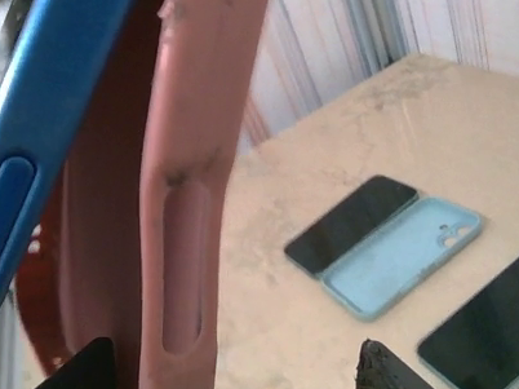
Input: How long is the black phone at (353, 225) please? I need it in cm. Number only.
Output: 14.6
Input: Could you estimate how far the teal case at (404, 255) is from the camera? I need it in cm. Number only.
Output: 48.0
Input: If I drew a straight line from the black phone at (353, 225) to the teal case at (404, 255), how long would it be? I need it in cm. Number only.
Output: 7.2
